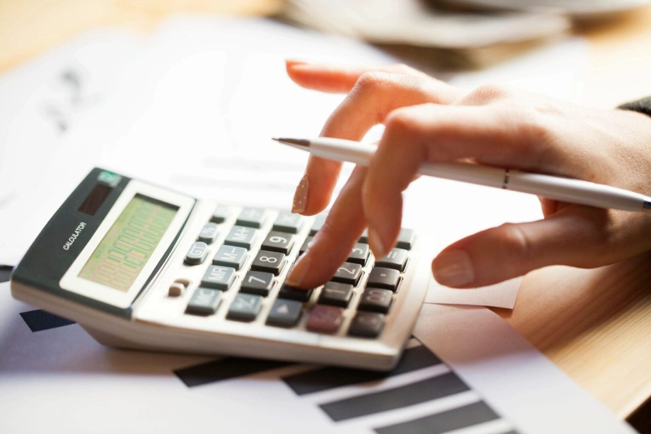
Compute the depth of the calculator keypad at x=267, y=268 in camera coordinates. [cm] approx. 33.7 cm
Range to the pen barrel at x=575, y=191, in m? approx. 0.315 m
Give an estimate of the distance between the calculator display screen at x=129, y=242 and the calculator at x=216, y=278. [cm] approx. 3.7 cm
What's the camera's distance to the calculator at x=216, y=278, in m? approx. 0.331 m
